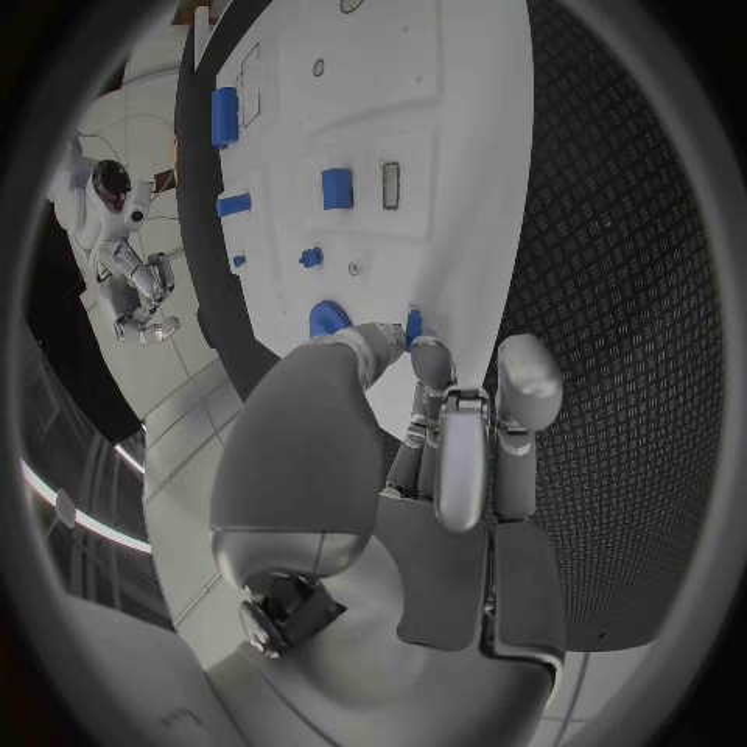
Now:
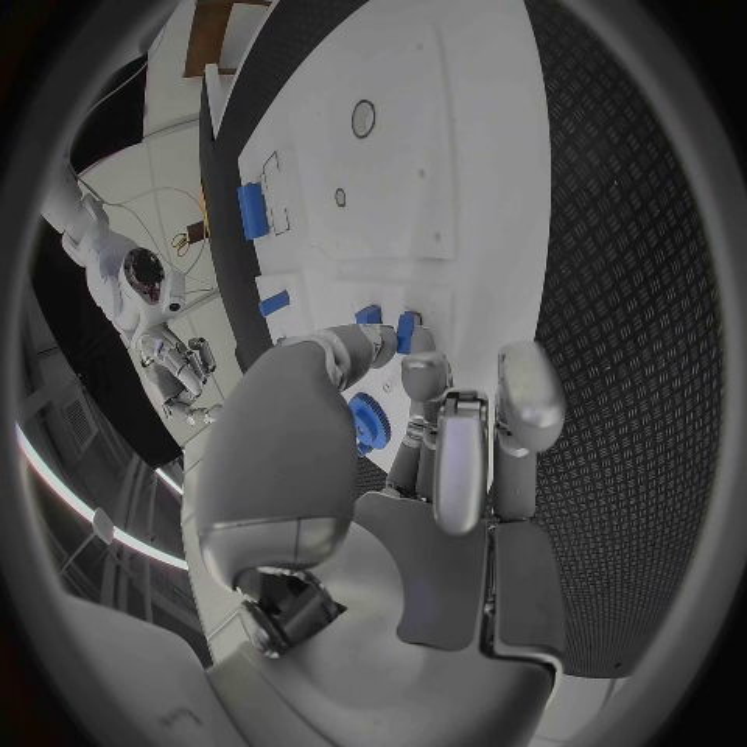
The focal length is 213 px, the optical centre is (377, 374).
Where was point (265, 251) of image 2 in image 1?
[231, 159]
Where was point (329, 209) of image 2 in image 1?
[304, 82]
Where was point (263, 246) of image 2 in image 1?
[230, 155]
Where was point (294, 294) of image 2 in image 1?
[256, 191]
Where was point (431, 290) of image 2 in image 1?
[410, 134]
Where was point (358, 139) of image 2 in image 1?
[344, 14]
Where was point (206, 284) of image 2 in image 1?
[170, 237]
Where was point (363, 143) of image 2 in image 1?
[348, 17]
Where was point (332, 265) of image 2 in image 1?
[300, 145]
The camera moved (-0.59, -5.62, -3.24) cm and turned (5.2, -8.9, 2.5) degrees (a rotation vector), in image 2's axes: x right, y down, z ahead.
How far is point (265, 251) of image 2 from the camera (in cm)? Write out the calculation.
Same point in image 1: (231, 159)
Lens distortion: too large to triangulate
Depth: about 27.4 cm
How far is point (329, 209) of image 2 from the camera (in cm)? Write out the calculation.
Same point in image 1: (304, 82)
Lens distortion: too large to triangulate
Depth: about 15.2 cm
